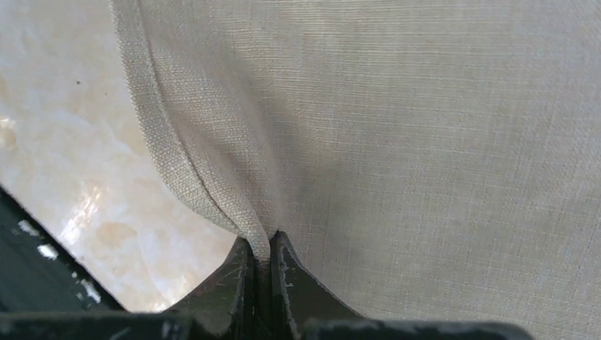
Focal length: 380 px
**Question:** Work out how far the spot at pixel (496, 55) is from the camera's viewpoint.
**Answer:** 13.7 cm

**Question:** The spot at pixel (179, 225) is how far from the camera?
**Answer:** 17.5 cm

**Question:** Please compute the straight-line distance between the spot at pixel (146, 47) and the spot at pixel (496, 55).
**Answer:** 13.1 cm

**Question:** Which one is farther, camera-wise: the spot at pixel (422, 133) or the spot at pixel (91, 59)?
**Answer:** The spot at pixel (91, 59)

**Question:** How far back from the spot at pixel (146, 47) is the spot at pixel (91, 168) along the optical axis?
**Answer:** 2.7 cm

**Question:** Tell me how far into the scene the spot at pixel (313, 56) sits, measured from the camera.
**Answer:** 15.0 cm

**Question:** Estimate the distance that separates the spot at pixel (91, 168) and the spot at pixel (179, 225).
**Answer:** 5.3 cm

